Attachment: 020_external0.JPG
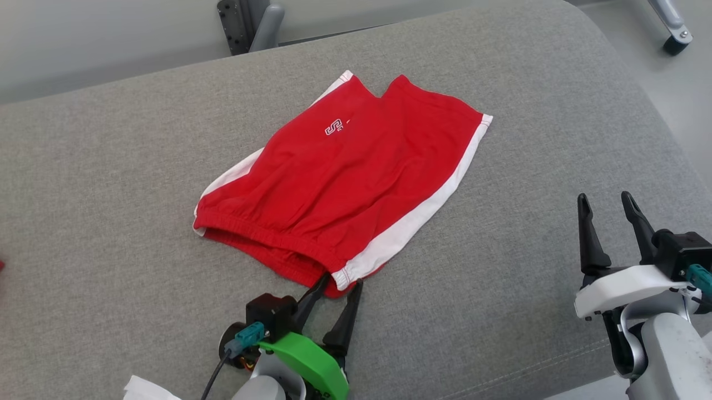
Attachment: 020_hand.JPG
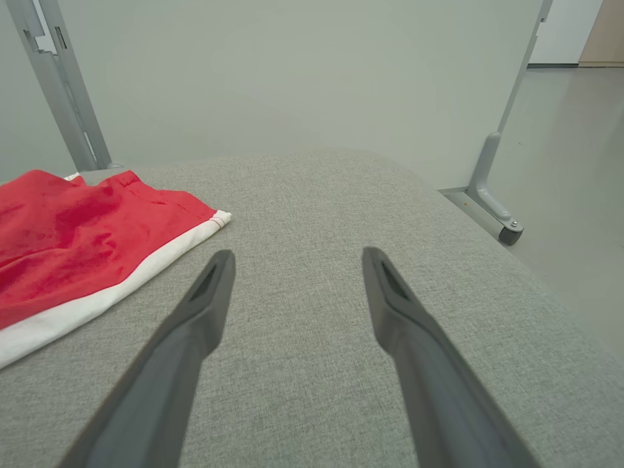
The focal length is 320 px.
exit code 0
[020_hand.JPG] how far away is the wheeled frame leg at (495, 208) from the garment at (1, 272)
104.6 centimetres
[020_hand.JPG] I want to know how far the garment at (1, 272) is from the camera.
19.1 centimetres
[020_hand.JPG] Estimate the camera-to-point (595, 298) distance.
81.1 centimetres
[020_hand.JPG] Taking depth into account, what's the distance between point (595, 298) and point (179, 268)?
98.1 centimetres
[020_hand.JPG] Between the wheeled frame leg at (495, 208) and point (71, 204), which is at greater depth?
the wheeled frame leg at (495, 208)
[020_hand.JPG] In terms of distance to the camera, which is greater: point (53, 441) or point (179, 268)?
point (179, 268)
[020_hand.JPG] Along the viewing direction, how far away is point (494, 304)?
23.8 centimetres
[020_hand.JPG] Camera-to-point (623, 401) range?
18.5 centimetres
